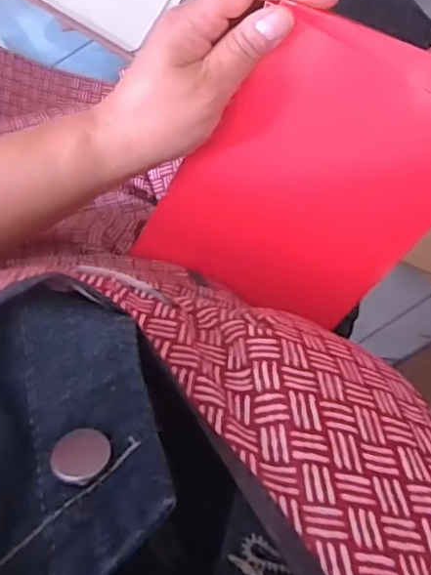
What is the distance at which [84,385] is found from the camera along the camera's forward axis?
17.6cm

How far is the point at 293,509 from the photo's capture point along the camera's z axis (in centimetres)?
18.3

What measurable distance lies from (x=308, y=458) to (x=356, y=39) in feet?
0.587

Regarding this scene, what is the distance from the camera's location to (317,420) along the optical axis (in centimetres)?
20.3

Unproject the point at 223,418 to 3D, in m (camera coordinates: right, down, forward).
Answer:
(0.001, 0.038, 0.197)

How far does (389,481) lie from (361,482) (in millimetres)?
10

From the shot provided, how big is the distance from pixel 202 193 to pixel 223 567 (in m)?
0.202

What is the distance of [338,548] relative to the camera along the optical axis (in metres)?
0.180

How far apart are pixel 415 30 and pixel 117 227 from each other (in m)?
0.234

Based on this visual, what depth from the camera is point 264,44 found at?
0.246 meters

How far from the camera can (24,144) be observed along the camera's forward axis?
0.840ft

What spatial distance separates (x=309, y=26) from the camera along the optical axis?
0.245 metres

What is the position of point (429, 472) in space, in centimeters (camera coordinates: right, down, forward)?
(6.5, 5.3, 20.5)

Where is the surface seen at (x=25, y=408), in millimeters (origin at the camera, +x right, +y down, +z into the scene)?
(-57, 33, 173)

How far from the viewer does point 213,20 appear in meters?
0.240

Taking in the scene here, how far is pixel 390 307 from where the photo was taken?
0.926 meters

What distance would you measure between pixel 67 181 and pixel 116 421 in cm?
13.5
